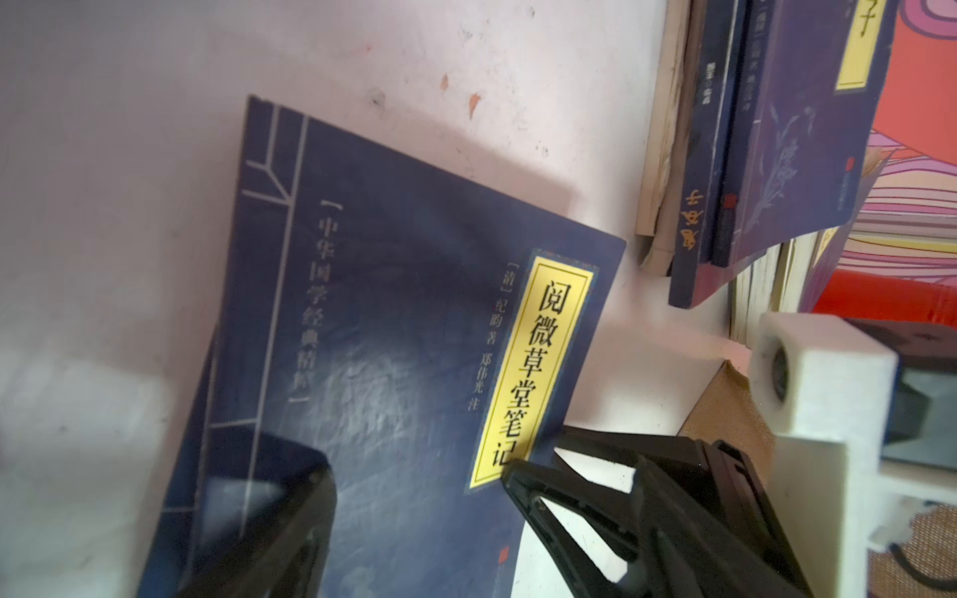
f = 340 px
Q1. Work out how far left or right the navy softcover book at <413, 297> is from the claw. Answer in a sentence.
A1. The off-center distance of the navy softcover book at <413, 297> from the gripper centerline is 2.0 cm left.

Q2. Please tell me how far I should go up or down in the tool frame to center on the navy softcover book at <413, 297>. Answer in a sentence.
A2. The TCP, moving up or down in the gripper frame to center on the navy softcover book at <413, 297>, needs to go 4.3 cm up.

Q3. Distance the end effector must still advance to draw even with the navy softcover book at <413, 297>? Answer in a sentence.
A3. Projected onto the approach axis, the distance from the fingertips to the navy softcover book at <413, 297> comes to 2.5 cm.

